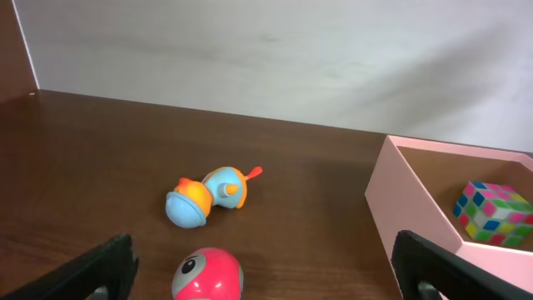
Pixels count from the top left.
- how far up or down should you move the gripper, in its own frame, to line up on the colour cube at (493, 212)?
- 13.6 centimeters down
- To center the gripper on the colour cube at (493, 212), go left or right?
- Right
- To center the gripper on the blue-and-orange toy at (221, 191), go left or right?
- Left
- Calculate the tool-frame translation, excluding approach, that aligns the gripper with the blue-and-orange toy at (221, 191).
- 5.5 centimeters left / 11.7 centimeters down
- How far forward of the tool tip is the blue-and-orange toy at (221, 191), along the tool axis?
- 20.3 centimeters
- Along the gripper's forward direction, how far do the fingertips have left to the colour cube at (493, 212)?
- 18.7 centimeters
